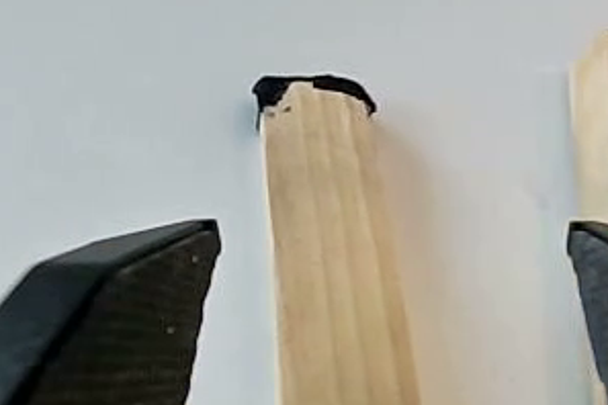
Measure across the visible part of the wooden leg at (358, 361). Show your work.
Real size ≈ 2.5 cm
Edges: (278, 368), (411, 357)
Apparent size = √((411 - 278)² + (368 - 357)²) = 133 px
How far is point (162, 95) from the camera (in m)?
0.15
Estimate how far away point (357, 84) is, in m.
0.16
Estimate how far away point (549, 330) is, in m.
0.14
